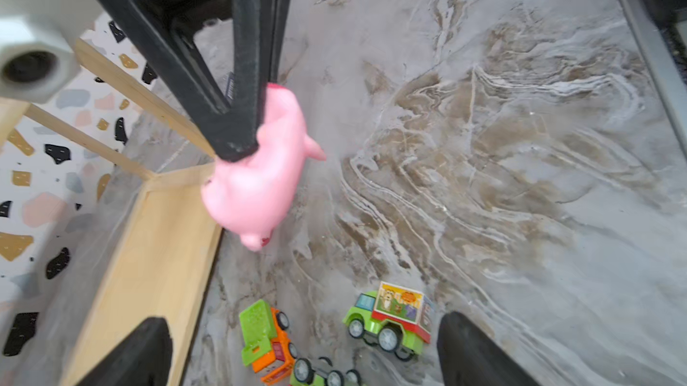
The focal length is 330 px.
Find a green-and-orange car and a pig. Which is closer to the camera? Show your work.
Green-and-orange car: at (387, 318), depth: about 20.1 cm
Pig: at (248, 191), depth: about 9.7 cm
Comparison: 9.7 < 20.1
Closer: pig
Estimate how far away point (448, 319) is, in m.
0.089
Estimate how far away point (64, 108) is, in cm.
59.1
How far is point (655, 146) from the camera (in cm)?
19.5
